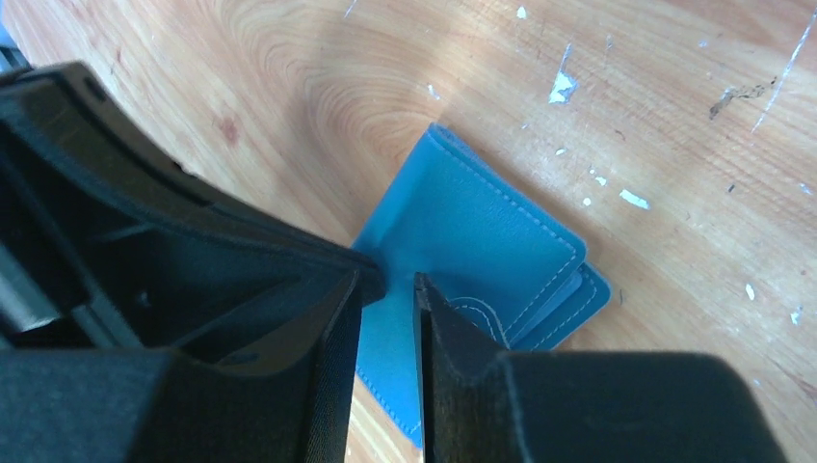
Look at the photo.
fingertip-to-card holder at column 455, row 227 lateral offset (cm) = 2.3 to the right
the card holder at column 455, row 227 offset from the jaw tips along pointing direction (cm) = 1.1
